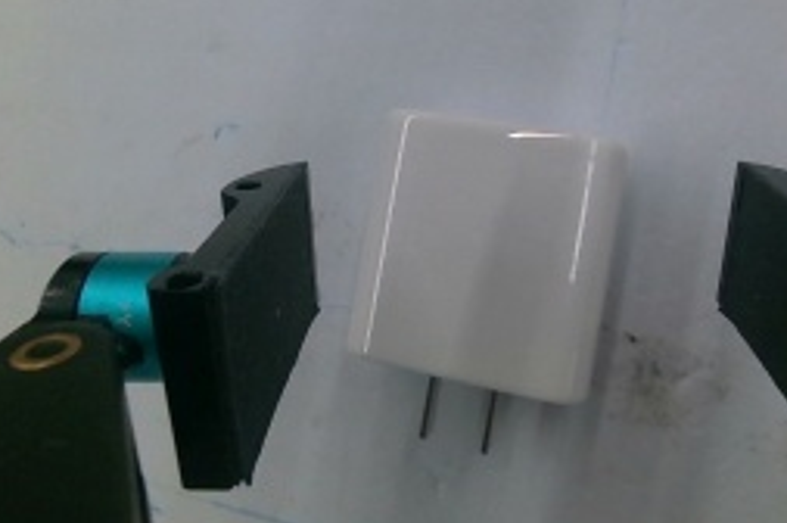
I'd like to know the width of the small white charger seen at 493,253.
The small white charger seen at 493,253 is roughly 4.6 centimeters across.
